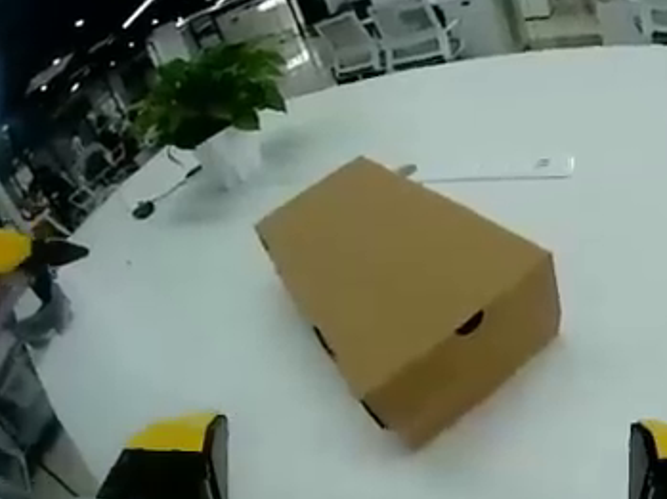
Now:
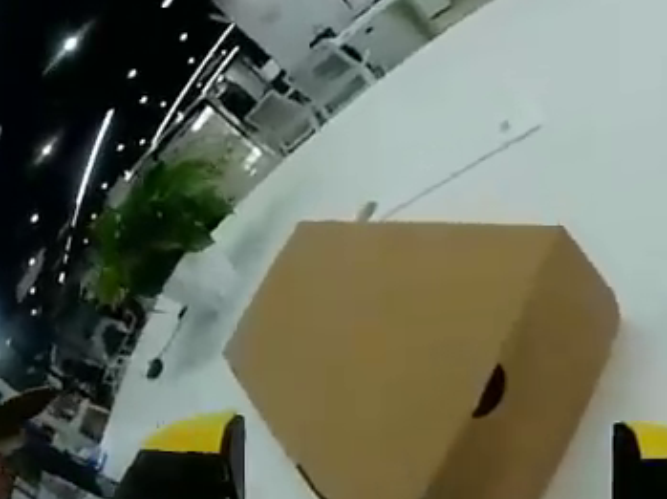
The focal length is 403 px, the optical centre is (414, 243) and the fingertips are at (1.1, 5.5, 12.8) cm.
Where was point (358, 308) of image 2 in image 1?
[395, 240]
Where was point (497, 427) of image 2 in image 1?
[462, 348]
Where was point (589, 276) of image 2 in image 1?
[552, 294]
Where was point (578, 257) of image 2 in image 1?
[551, 279]
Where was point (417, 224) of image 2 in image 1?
[451, 202]
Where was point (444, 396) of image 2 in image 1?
[435, 315]
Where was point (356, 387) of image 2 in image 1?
[378, 289]
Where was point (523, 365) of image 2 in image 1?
[491, 323]
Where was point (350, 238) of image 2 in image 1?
[397, 188]
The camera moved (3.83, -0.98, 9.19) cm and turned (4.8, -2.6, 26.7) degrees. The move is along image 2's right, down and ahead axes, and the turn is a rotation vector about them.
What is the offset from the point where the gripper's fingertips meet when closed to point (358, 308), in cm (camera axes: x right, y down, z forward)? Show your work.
Match in image 1: (395, 240)
Lens distortion: small
With the camera's turn undone = (395, 240) rotated by (-4.8, 2.6, -26.7) degrees = (421, 277)
Parallax in x = 421 − 358 = 63 px
Pixels from centre = 421 − 414 = 7 px
Depth = (focal length × move right − pixels from centre × move ahead) ÷ parallax = (403 × 3.83 − 7 × 9.19) ÷ 63 = (1543.49 − 64.33) ÷ 63 = 1479.16 ÷ 63 = 23.5 cm
Right of the camera = (x − centre x) × depth ÷ focal length = (358 − 414) × 23.5 ÷ 403 = -3.3 cm
Down from the camera = (y − centre y) × depth ÷ focal length = (308 − 243) × 23.5 ÷ 403 = 3.8 cm
From the fingertips = (right, down, depth) − fingertips = (-3.3, 3.8, 23.5) − (1.1, 5.5, 12.8) = (-4.4, -1.7, 10.7) cm
Between the fingers? no
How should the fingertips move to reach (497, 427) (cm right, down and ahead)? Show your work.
Match in image 1: (462, 348)
Lens distortion: too large to triangulate
Depth by eye ≈ 14.4 cm
Right of the camera ≈ 3.3 cm
Down from the camera ≈ 7.2 cm
From the fingertips = (right, down, depth) − fingertips = (3.3, 7.2, 14.4) − (1.1, 5.5, 12.8) = (2.2, 1.7, 1.6) cm
Between the fingers? no
